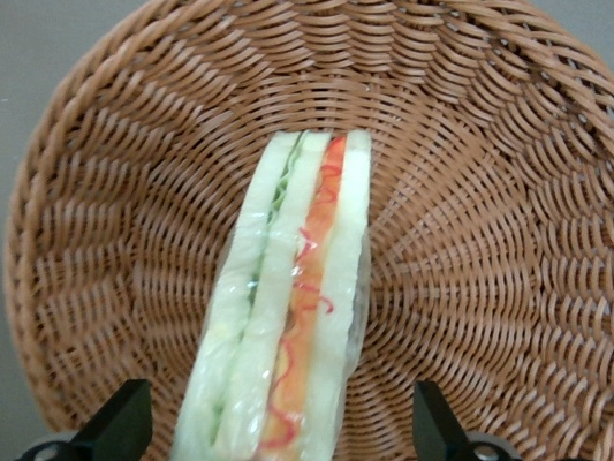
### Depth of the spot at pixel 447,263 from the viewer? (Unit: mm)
223 mm

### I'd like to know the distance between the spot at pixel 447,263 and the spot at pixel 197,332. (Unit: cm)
13.9 cm

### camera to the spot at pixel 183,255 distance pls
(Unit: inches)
9.4 in

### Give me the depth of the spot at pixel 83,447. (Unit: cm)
11.2 cm

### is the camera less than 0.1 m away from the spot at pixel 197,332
no

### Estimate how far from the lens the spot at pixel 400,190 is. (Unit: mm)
217 mm

